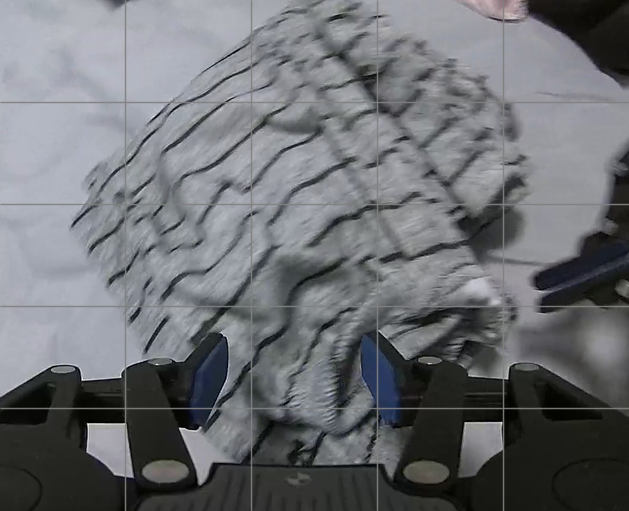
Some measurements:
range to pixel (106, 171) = 28.5 centimetres.
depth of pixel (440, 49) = 39.1 centimetres.
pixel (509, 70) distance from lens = 37.4 centimetres.
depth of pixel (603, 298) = 17.6 centimetres.
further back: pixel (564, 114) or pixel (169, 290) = Pixel (564, 114).
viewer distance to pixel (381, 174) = 22.0 centimetres.
